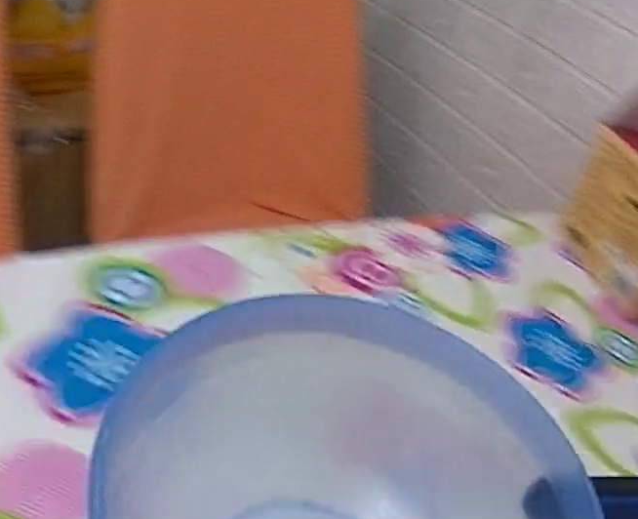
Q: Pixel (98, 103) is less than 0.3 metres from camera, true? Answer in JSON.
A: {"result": false}
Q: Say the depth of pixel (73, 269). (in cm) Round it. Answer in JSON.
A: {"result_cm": 41}
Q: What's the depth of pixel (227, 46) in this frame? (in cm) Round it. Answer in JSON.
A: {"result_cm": 85}
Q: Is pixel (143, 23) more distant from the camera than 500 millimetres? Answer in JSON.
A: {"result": true}
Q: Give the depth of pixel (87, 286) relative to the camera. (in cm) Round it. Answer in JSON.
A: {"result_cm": 40}
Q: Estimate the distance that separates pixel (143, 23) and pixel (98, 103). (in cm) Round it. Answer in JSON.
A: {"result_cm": 11}
